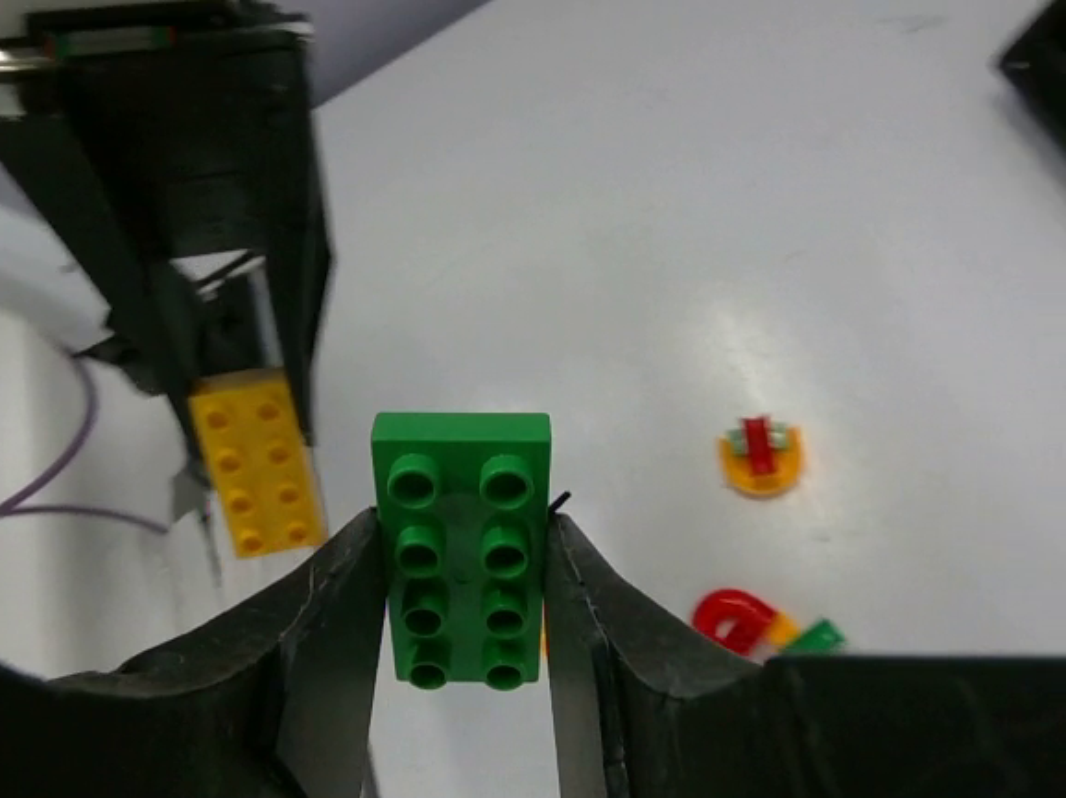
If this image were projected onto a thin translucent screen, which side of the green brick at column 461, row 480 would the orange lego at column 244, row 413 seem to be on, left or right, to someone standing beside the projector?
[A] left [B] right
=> A
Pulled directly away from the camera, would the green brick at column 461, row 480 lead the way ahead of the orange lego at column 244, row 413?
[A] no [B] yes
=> A
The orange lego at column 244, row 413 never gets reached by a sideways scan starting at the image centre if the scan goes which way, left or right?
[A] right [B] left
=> A
